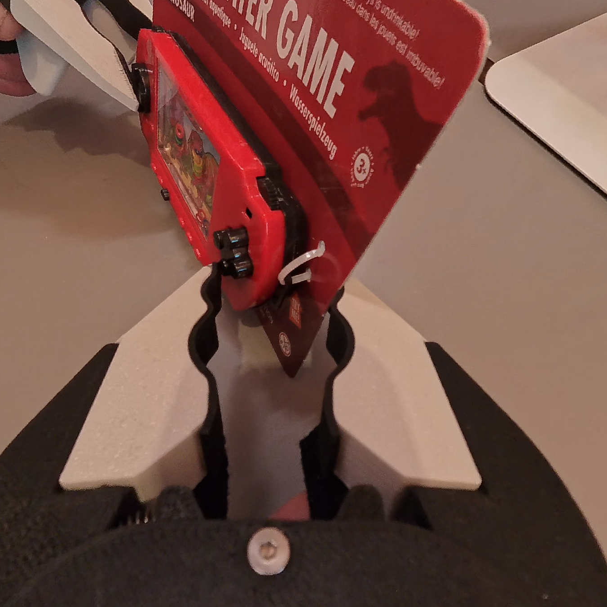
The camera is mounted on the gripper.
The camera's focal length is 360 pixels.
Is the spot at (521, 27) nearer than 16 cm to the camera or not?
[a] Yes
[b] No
[b] No
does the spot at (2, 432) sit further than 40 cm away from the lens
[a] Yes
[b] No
[b] No
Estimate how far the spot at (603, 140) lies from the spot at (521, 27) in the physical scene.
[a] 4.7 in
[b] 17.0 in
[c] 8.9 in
[a] 4.7 in
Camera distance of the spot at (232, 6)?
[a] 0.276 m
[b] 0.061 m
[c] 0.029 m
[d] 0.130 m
[d] 0.130 m
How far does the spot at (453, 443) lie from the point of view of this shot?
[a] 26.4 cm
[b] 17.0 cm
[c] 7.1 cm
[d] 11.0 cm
[c] 7.1 cm
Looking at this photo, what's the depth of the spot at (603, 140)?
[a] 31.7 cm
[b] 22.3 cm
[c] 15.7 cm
[b] 22.3 cm
